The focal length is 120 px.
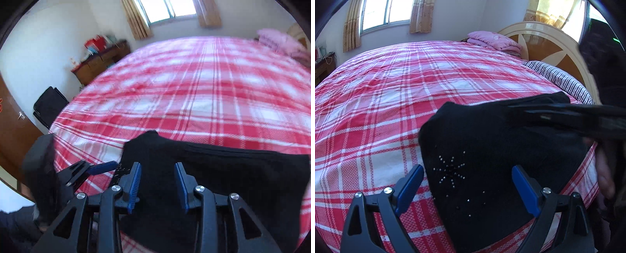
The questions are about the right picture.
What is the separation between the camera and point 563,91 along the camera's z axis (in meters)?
0.519

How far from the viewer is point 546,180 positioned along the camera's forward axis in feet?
0.357

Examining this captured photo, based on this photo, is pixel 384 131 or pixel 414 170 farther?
pixel 384 131

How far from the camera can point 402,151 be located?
5.21 inches

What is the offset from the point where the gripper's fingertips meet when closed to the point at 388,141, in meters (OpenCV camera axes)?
(-0.105, -0.023, 0.005)

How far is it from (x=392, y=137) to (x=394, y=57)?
525mm

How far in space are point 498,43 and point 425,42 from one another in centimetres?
72.0

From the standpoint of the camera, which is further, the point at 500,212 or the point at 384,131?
the point at 384,131

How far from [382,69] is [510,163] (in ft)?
1.536

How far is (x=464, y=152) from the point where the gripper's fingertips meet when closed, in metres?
0.020

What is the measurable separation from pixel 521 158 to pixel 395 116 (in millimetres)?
195

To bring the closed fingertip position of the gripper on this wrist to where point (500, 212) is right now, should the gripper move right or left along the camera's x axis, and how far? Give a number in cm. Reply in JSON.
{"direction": "right", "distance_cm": 3.2}

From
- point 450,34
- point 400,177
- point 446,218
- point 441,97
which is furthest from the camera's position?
point 450,34

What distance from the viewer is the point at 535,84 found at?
1.416ft

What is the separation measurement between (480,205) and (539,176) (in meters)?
0.075

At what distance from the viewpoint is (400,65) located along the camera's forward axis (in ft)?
1.085

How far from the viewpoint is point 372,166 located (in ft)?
0.360

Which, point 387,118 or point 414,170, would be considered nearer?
point 414,170

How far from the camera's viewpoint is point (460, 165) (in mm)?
113

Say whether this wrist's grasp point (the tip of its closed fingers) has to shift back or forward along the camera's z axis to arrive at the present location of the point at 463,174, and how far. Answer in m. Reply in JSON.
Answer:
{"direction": "back", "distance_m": 0.020}

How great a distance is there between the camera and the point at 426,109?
7.60 inches

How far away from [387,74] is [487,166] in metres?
0.383

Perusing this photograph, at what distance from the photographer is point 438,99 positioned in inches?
8.52

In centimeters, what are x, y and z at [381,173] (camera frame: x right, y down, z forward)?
(-10.2, 4.9, 11.0)

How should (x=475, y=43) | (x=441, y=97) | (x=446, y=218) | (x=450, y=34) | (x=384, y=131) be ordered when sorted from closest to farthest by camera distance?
(x=446, y=218)
(x=384, y=131)
(x=441, y=97)
(x=475, y=43)
(x=450, y=34)

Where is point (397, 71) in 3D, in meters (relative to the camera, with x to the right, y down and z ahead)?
(-0.222, -0.193, 0.294)

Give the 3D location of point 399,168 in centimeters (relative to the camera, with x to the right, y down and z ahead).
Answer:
(-8.0, 4.3, 11.9)
